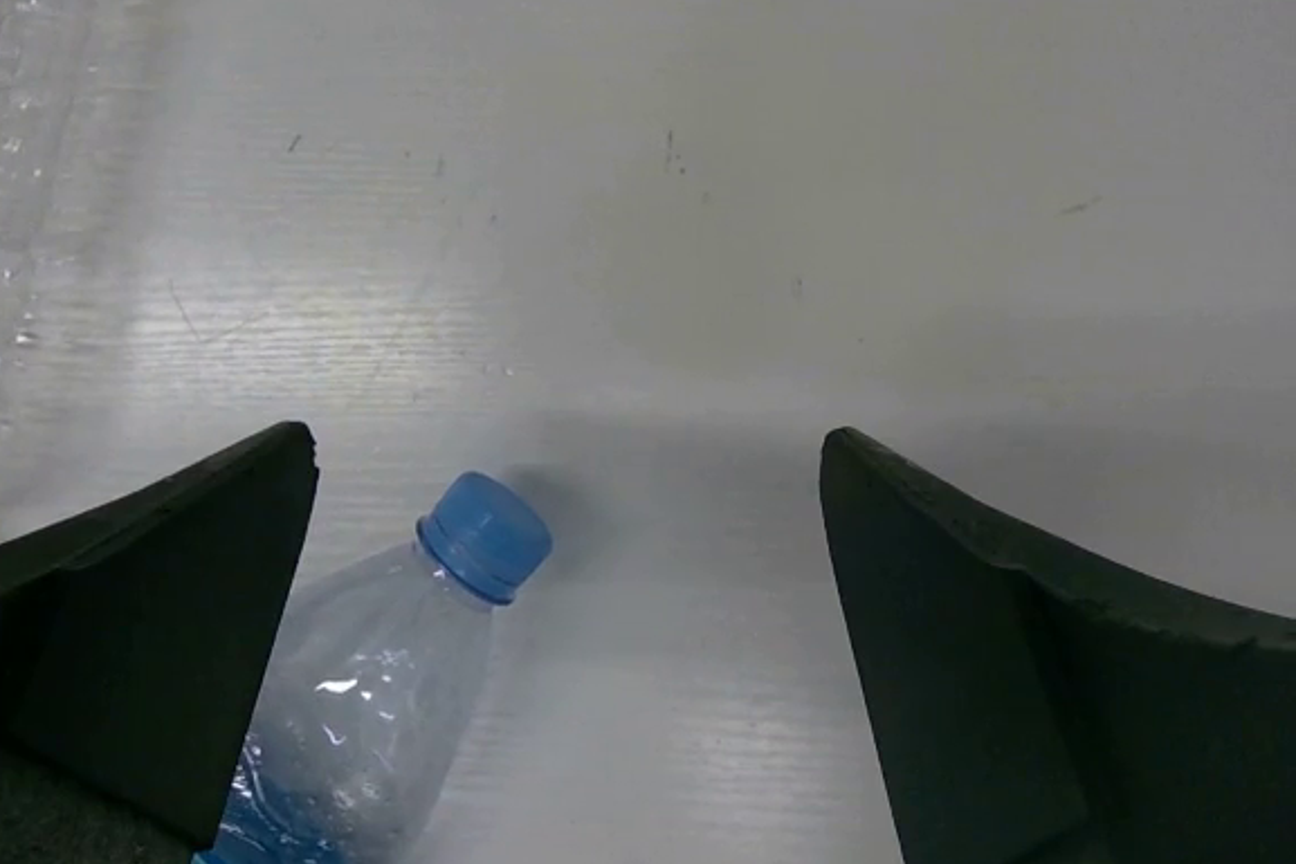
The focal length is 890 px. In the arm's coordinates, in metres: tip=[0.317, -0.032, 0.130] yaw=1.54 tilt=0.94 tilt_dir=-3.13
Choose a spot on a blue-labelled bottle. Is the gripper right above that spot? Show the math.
Blue-labelled bottle: pixel (380, 651)
Spot straight below the gripper: (601, 423)
Gap right in the image ≈ -0.066 m
Gap up in the image ≈ -0.069 m
Image right, in the arm's axes = (cos(yaw), sin(yaw)) = (cos(1.54), sin(1.54)) = (0.031, 1.000)
Image up, in the arm's axes = (-sin(yaw), cos(yaw)) = (-1.000, 0.031)
Move = gap right × image right + gap up × image up = -0.066 × (0.031, 1.000) + (-0.069) × (-1.000, 0.031) = (0.067, -0.068) m
Target = tip + move = (0.317, -0.032) + (0.067, -0.068) = (0.384, -0.100) m
Length of the move = √(0.067² + (-0.068)²) = 0.095 m
Lined up (within 0.02 m)? 0.095 ≥ 0.02, so no
